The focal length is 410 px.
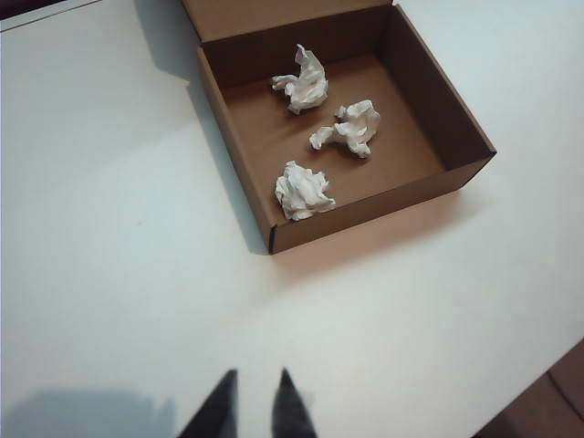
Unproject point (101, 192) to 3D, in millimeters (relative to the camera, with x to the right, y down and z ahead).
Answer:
(-173, -24, 364)

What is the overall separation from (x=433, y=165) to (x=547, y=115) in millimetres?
157

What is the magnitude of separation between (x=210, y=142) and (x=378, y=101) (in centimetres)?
17.9

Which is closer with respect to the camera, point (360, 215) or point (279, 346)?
point (279, 346)

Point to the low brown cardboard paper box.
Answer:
(239, 128)

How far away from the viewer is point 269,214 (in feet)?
0.997

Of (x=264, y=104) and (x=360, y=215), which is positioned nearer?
(x=360, y=215)

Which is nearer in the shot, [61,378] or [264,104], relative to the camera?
[61,378]

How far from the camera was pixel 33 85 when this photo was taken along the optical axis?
398 mm

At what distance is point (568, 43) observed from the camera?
0.504 metres

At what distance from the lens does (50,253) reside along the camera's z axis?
1.111ft

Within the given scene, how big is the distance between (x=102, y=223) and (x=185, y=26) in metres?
0.236

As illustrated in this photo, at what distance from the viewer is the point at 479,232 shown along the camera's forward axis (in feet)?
1.279

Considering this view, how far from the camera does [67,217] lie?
1.153 feet

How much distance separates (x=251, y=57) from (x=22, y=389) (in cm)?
33.4

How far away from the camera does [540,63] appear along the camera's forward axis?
0.485 meters

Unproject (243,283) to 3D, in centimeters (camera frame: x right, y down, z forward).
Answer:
(-4.7, 5.3, 34.6)

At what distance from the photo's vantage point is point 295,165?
0.380 metres
